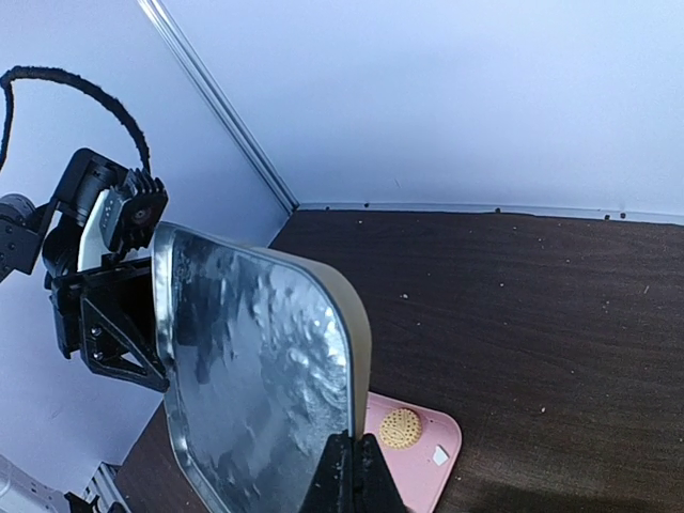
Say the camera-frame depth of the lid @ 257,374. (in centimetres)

14.5

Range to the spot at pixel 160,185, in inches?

8.1

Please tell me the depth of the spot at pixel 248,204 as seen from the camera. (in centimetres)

79.2

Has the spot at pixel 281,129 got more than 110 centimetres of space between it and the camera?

nope

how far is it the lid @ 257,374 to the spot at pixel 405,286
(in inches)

15.7

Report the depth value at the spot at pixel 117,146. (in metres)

0.541

